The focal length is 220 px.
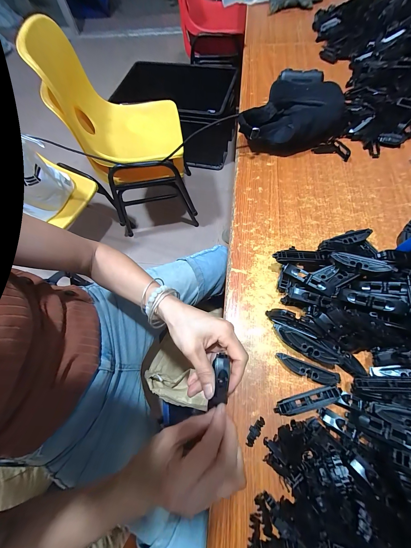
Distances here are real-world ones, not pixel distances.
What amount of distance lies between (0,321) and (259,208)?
1.330 feet

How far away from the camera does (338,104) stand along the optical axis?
1.597 ft

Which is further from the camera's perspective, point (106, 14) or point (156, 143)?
point (106, 14)

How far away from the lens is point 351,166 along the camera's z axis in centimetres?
45.1

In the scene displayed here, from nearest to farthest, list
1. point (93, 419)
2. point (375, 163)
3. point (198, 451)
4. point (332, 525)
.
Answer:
point (198, 451) → point (332, 525) → point (93, 419) → point (375, 163)

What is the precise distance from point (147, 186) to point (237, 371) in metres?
0.824

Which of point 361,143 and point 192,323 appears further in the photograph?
point 361,143

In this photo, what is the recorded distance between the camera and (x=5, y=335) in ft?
0.687

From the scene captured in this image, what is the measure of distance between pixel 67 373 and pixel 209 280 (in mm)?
337

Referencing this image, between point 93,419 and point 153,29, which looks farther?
point 153,29

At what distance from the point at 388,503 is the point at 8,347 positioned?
0.411 meters

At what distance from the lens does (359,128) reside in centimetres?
47.5

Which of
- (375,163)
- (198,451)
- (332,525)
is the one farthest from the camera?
(375,163)

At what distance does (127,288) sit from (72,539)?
0.878 feet

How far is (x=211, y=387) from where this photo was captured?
0.235 m

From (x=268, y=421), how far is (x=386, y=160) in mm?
544

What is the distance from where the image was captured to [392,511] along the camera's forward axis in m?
0.215

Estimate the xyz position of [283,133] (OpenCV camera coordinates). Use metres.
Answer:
(0.161, -0.289, 0.447)

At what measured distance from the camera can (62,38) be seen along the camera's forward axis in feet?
2.055

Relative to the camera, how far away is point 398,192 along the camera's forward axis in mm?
418

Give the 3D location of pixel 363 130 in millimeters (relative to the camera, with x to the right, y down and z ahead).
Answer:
(342, -311, 472)

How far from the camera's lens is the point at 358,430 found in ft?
0.848

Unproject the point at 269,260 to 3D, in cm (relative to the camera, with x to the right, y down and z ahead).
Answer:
(11.0, -2.3, 37.4)
